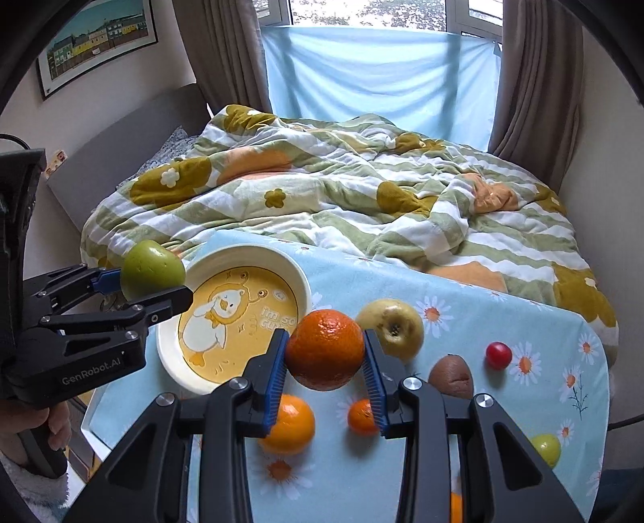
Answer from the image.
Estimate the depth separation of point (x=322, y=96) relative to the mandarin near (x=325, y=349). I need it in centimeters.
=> That's about 107.7 cm.
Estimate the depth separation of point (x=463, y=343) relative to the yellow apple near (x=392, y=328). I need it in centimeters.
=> That's about 3.4 cm.
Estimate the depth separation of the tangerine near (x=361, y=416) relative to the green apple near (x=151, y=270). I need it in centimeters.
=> That's about 5.5 cm.
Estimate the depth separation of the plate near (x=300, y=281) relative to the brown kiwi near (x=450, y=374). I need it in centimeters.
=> That's about 8.3 cm.
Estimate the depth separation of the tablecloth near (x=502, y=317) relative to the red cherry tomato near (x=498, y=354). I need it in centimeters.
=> That's about 4.6 cm.
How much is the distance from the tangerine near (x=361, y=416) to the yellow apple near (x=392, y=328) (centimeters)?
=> I'd say 8.4 cm.
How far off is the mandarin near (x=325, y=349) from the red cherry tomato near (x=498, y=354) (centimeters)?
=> Just about 22.9 cm.
